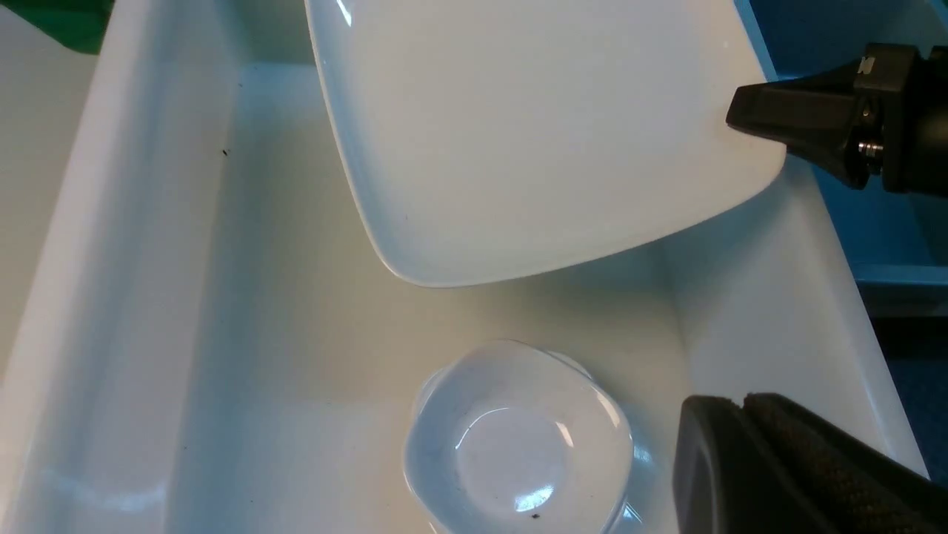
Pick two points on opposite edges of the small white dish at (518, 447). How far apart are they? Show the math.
Actual size ~ 14.0 cm
Opposite edges: (408, 437), (631, 437)
Size in the image = 631 - 408 = 223 px
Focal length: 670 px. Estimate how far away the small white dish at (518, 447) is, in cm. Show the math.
Depth = focal length * actual size / size in the image = 670 * 14.0 / 223 = 42.1 cm
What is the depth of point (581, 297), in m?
0.49
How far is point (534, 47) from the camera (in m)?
0.38
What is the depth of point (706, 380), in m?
0.44
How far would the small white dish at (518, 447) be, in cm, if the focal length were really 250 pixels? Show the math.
Depth = focal length * actual size / size in the image = 250 * 14.0 / 223 = 15.7 cm
